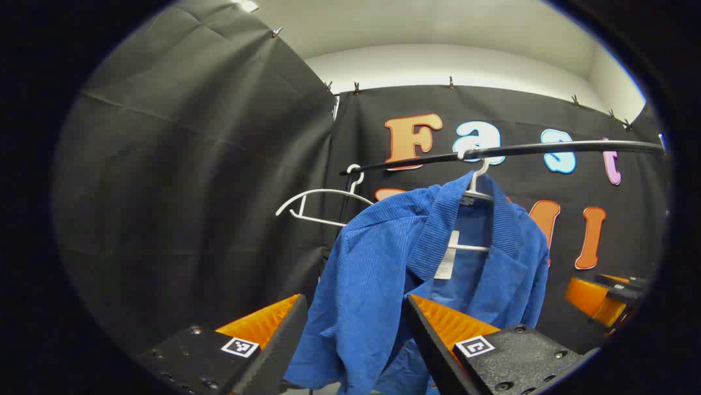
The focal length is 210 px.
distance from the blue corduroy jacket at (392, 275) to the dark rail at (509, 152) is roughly two hundred seventy-three millimetres
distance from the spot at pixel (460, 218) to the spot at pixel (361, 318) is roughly two hundred twenty-four millimetres
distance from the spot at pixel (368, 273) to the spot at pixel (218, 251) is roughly four hundred ninety-two millimetres
